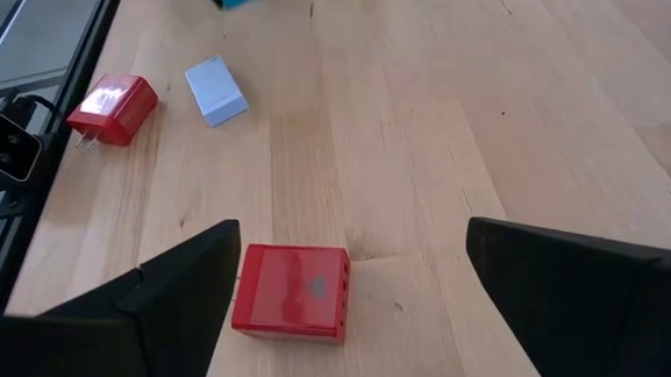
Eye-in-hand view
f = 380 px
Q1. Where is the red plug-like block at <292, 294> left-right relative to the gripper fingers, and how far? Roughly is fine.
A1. From here, 3 centimetres to the left.

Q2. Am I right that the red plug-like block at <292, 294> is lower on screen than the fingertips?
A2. Yes.

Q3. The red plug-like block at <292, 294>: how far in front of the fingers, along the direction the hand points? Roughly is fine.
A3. It's 6 centimetres.

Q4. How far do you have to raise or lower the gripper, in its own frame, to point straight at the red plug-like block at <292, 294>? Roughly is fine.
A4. Around 7 centimetres down, I think.

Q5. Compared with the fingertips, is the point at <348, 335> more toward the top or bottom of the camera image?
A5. The point at <348, 335> is nearer the bottom of the camera image than the fingertips.

